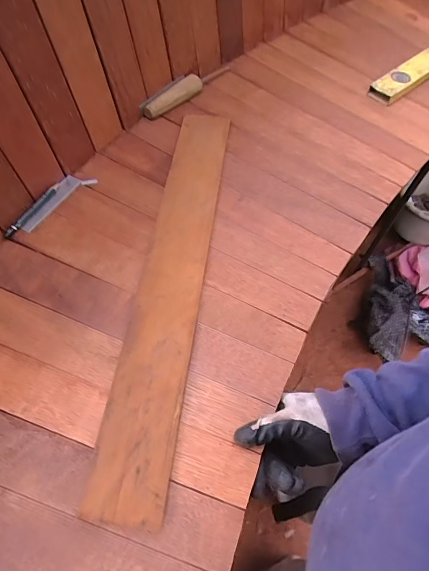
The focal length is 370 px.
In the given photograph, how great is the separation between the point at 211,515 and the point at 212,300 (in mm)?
233

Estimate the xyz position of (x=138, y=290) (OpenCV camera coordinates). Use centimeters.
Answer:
(-9.7, 0.7, 47.5)

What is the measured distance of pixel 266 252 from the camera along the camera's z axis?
511 mm

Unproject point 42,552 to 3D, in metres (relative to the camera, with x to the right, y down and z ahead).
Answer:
(-0.157, 0.244, 0.341)

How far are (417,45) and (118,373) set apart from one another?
2.864ft

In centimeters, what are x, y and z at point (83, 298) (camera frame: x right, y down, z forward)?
(-16.5, 1.7, 47.0)

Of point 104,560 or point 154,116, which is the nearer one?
point 104,560

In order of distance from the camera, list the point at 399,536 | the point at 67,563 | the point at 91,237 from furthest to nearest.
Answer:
the point at 91,237 → the point at 67,563 → the point at 399,536

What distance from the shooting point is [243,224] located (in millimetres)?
536

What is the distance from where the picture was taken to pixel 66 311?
0.462m

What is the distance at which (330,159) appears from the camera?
1.979 ft

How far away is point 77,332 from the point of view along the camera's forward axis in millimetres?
448

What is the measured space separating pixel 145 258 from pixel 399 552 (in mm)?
397

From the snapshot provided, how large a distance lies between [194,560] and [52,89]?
56.9cm

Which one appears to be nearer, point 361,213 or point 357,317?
point 361,213

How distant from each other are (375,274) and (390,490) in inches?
46.15

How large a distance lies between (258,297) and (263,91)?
434 mm

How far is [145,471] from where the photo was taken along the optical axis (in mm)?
367

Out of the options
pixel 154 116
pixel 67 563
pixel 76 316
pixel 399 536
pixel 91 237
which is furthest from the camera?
pixel 154 116

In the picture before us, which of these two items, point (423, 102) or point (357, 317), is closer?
point (423, 102)

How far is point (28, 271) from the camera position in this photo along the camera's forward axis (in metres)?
0.488

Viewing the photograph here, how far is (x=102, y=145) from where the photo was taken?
0.599 m

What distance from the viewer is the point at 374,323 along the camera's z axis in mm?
1217
